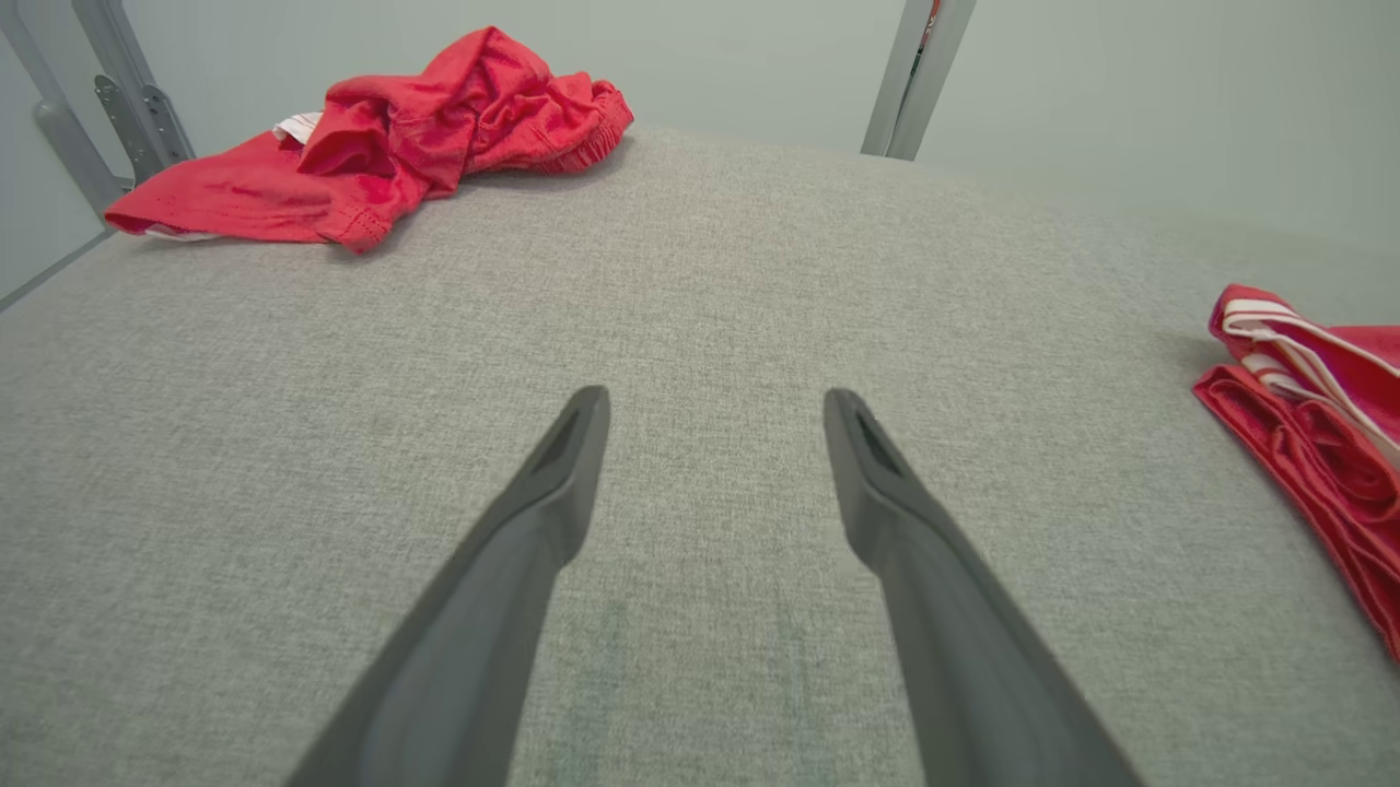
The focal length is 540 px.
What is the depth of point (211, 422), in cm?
17.2
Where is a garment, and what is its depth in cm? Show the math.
Location: (483, 116)
Edge pixels: (168, 233), (589, 78)
Apparent span = sqrt((589 - 168)^2 + (233 - 78)^2) = 449 px
Actual span: about 22.8 cm
Depth = focal length * actual span / apparent span = 540 * 22.8 / 449 = 27.4 cm
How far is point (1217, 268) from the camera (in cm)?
33.1
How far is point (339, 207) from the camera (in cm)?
22.9
